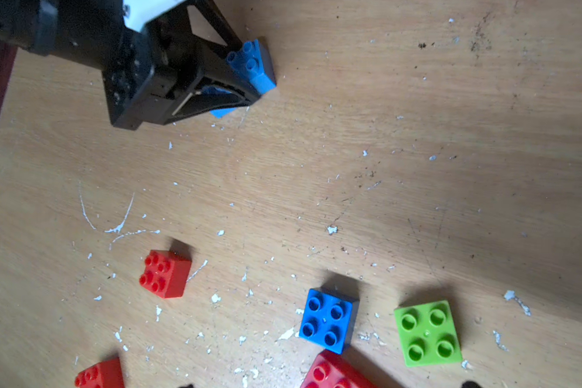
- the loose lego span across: 0.034 metres.
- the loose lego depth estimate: 0.191 metres.
